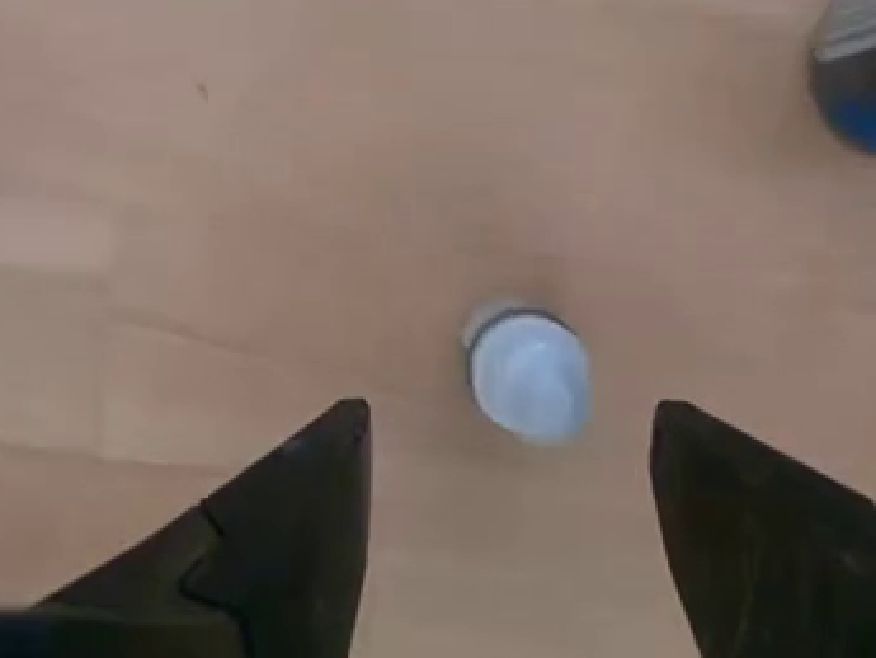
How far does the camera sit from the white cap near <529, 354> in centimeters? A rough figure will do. 12 centimetres
